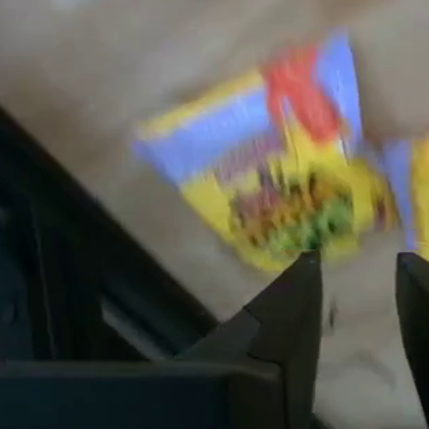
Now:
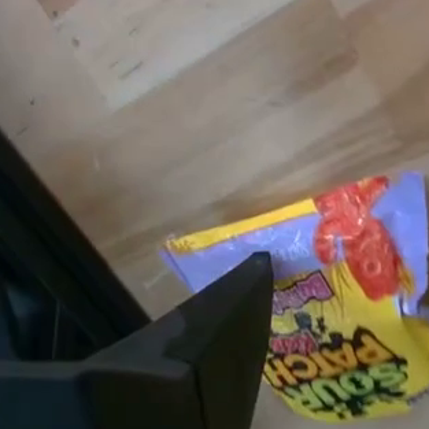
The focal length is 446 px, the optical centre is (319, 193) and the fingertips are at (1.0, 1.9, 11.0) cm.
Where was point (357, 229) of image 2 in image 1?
[300, 89]
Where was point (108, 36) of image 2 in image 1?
out of view
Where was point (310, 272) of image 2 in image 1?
[266, 133]
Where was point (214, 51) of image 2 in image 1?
out of view
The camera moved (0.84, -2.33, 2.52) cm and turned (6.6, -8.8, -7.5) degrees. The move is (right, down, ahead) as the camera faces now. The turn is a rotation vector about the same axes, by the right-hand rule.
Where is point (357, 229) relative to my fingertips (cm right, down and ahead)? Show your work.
In image 1: (300, 89)
Lens distortion: small
Corrected for the turn = (300, 89) rotated by (-6.6, 8.8, 7.5) degrees = (379, 144)
Disparity in y = 144 − 229 = -85 px
Pixels from centre = 144 − 193 = -49 px
Depth = (focal length × move down − pixels from centre × move ahead) / disparity = (446 × (-2.33) − (-49) × 2.52) / (-85) = (-1039.18 − (-123.48)) / (-85) = -915.7 / (-85) = 10.8 cm
Right of the camera = (x − centre x) × depth / focal length = (357 − 319) × 10.8 / 446 = 0.9 cm
Down from the camera = (y − centre y) × depth / focal length = (229 − 193) × 10.8 / 446 = 0.9 cm
From the fingertips = (right, down, depth) − fingertips = (0.9, 0.9, 10.8) − (1.0, 1.9, 11.0) = (-0.1, -1.0, -0.2) cm
Would closing now pinch that exact spot? maybe
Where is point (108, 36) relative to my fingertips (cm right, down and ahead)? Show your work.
In image 1: out of view, so can't triangulate
Estimated depth ≈ 11.3 cm
Right of the camera = (x − centre x) × depth / focal length = (108 − 319) × 11.3 / 446 = -5.3 cm
Down from the camera = (y − centre y) × depth / focal length = (36 − 193) × 11.3 / 446 = -4.0 cm
From the fingertips = (right, down, depth) − fingertips = (-5.3, -4.0, 11.3) − (1.0, 1.9, 11.0) = (-6.3, -5.9, 0.3) cm
Would closing now pinch that exact spot? no
